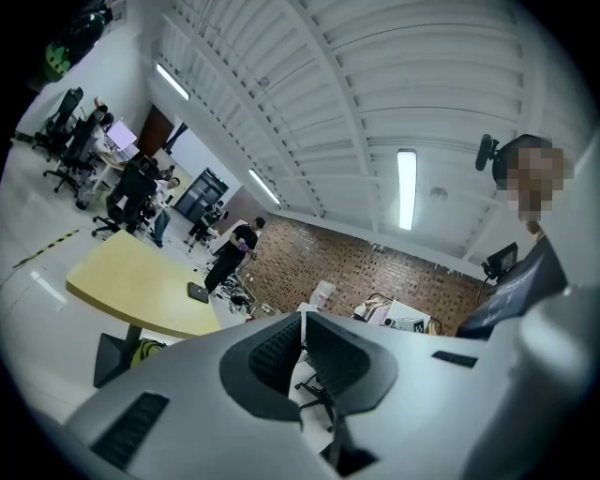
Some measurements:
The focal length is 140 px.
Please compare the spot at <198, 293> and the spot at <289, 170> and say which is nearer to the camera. spot at <198, 293>
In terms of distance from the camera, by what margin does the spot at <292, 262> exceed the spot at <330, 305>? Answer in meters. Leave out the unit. 0.96
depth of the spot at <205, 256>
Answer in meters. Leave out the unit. 3.81
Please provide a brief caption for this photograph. Fisheye gripper view of a busy workspace
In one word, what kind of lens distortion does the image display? Fisheye
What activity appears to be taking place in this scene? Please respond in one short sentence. A gripper is being held or positioned in a workspace while people sit and stand in the background.
